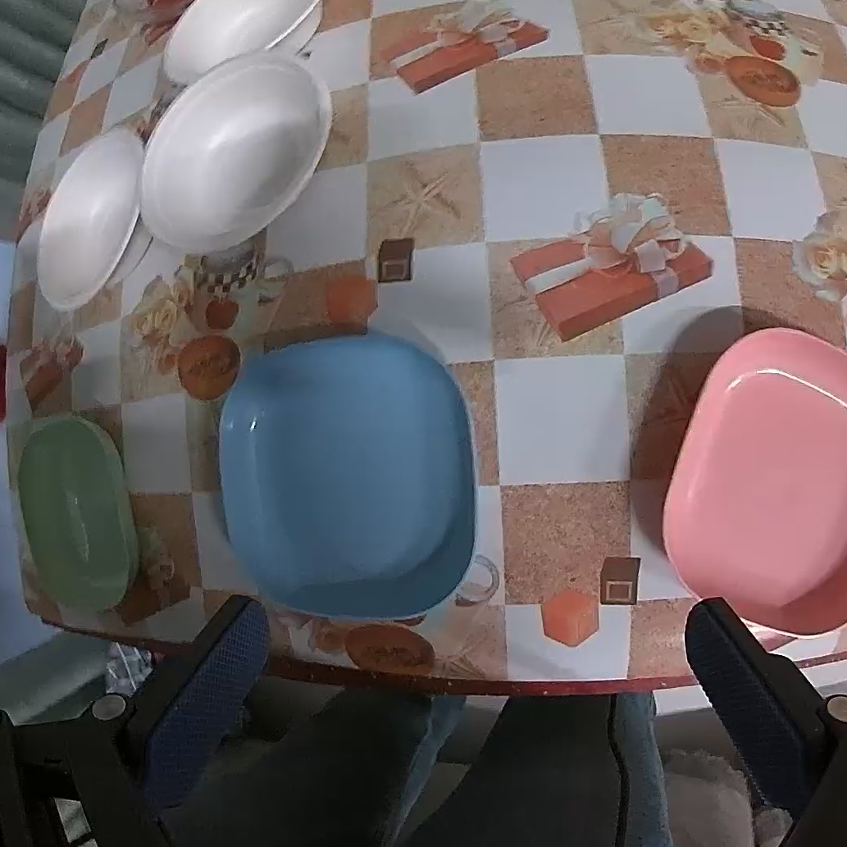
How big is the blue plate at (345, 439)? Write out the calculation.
Actual size ≈ 14.0 cm
Opposite edges: (337, 338), (358, 618)
Size in the image = √((358 − 337)² + (618 − 338)²) = 281 px
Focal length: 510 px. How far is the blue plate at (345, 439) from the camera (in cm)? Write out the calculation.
Depth = focal length × actual size / size in the image = 510 × 14.0 / 281 = 25.4 cm
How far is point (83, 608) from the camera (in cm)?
30.4
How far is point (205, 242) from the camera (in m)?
0.230
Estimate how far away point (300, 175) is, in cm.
21.2
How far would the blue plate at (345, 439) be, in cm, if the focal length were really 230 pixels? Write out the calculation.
Depth = focal length × actual size / size in the image = 230 × 14.0 / 281 = 11.5 cm
